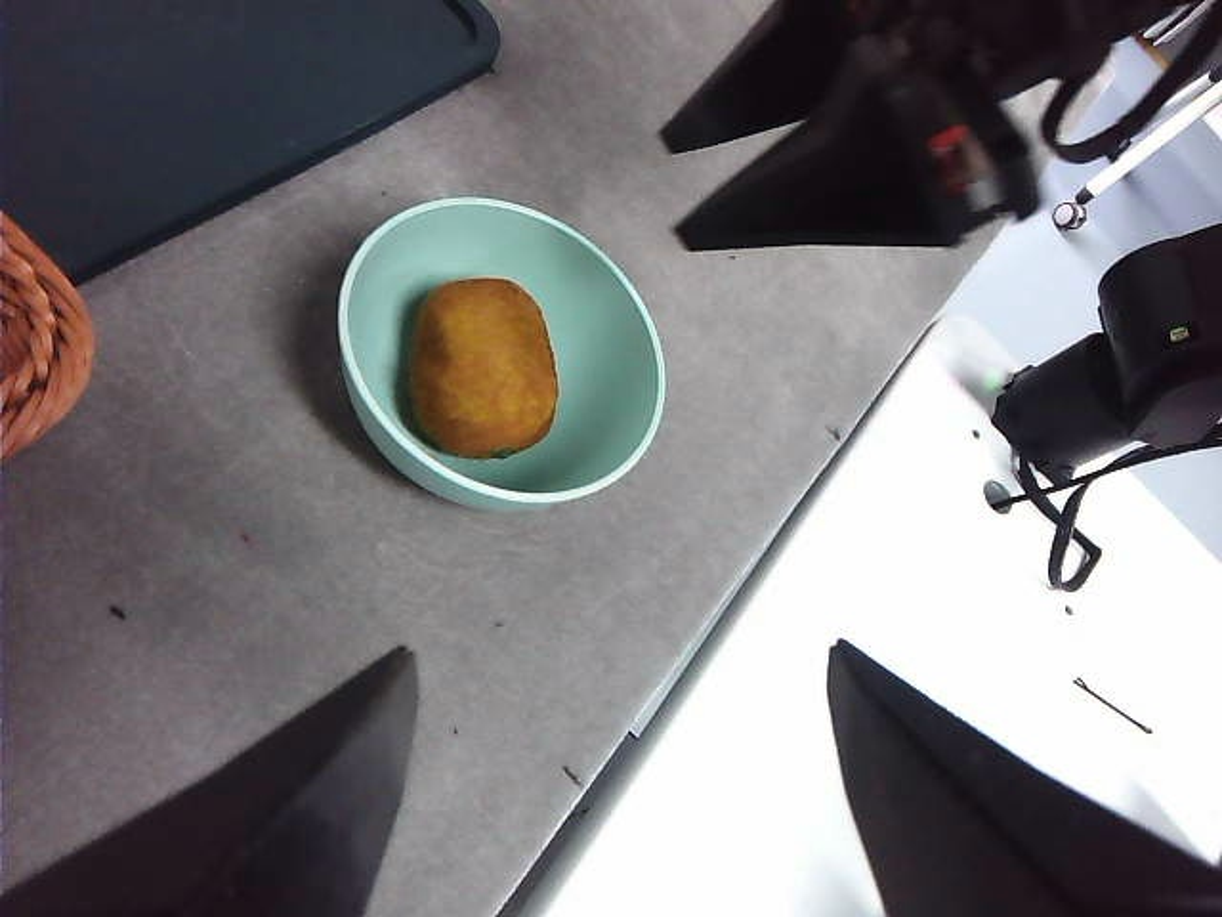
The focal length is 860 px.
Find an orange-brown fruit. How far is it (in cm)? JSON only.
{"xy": [482, 367], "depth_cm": 30.9}
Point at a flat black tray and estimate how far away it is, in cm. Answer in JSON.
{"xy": [191, 94], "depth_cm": 34.4}
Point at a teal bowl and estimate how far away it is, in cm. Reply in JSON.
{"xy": [623, 323], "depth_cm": 34.7}
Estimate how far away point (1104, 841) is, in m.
0.073
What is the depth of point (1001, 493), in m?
0.479
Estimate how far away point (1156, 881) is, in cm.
6.8
